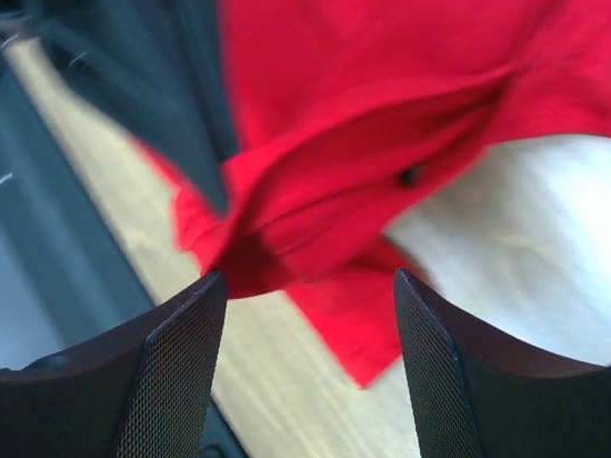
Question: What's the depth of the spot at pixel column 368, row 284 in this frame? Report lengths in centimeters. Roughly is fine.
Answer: Around 28 cm.

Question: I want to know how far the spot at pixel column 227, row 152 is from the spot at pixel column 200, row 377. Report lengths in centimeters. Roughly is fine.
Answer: Around 7 cm.

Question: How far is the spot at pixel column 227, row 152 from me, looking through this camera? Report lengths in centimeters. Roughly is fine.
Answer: Around 14 cm.

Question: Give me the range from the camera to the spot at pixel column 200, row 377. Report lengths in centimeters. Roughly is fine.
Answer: Around 12 cm.

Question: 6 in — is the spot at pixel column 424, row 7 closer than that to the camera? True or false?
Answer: False.

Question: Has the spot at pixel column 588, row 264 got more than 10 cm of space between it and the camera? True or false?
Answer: True.

